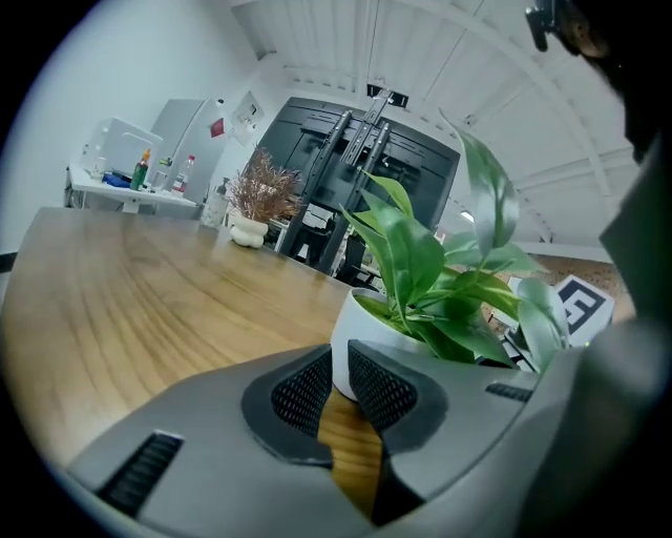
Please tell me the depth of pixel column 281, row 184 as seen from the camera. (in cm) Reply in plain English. Pixel column 281, row 184 appears at a camera distance of 39.4 centimeters.
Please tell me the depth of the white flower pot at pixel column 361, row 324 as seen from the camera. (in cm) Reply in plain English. The white flower pot at pixel column 361, row 324 appears at a camera distance of 11.6 centimeters.
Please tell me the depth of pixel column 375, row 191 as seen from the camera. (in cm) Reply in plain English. Pixel column 375, row 191 appears at a camera distance of 76.5 centimeters.
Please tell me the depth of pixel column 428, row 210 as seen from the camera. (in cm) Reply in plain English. Pixel column 428, row 210 appears at a camera distance of 76.0 centimeters.
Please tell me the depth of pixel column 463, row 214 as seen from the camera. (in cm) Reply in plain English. Pixel column 463, row 214 appears at a camera distance of 313.2 centimeters.
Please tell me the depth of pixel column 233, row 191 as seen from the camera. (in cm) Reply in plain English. Pixel column 233, row 191 appears at a camera distance of 39.1 centimeters.
